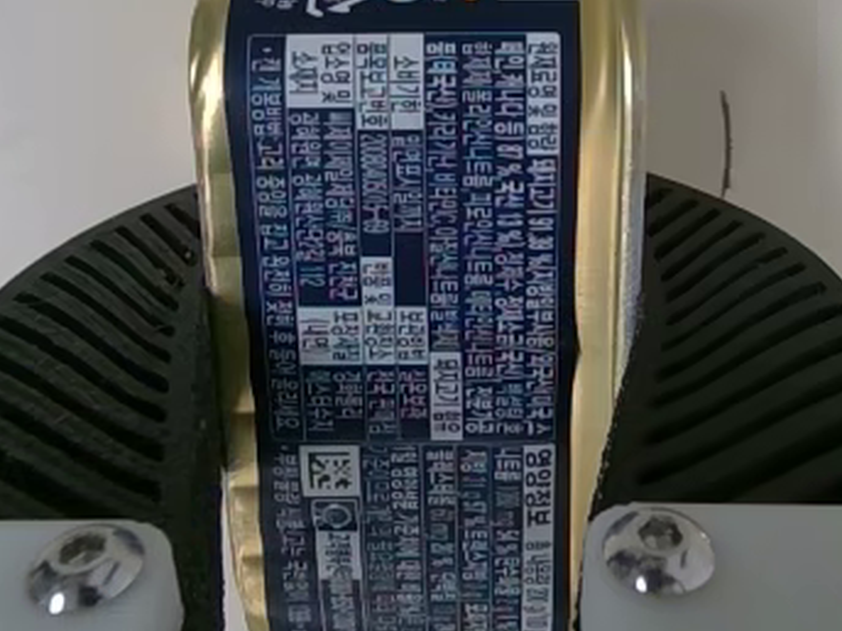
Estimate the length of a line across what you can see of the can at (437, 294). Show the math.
Real span ≈ 4.5 cm
Edges: (209, 294), (637, 294)
Span in pixels = 637 - 209 = 428 px
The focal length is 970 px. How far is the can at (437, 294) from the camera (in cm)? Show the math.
Depth = focal length * real span / span in pixels = 970 * 4.5 / 428 = 10.2 cm
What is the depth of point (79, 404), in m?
0.085
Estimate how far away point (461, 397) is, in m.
0.104
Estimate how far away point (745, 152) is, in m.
0.177
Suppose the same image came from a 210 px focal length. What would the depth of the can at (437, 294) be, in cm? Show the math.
Depth = focal length * real span / span in pixels = 210 * 4.5 / 428 = 2.2 cm
